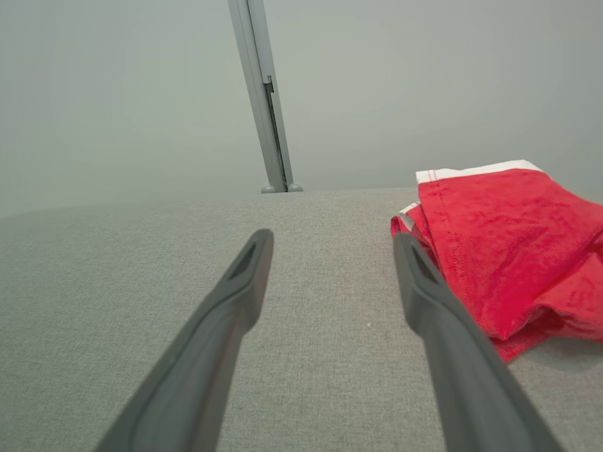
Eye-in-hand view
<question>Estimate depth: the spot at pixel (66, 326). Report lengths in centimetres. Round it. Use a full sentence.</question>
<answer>From where the picture was taken, the spot at pixel (66, 326) is about 31cm away.</answer>
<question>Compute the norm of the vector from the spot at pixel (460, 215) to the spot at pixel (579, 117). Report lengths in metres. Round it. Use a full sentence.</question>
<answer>The straight-line distance between the spot at pixel (460, 215) and the spot at pixel (579, 117) is 0.60m.</answer>
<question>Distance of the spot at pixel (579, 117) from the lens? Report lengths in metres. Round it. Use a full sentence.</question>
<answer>From where the picture was taken, the spot at pixel (579, 117) is about 0.56m away.</answer>
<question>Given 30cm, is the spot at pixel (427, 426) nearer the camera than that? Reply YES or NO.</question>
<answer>YES</answer>
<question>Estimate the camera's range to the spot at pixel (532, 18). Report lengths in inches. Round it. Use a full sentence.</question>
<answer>Looking through the camera, the spot at pixel (532, 18) is about 20in away.</answer>
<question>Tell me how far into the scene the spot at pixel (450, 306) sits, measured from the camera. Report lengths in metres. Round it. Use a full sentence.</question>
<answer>The spot at pixel (450, 306) is at a depth of 0.07m.</answer>
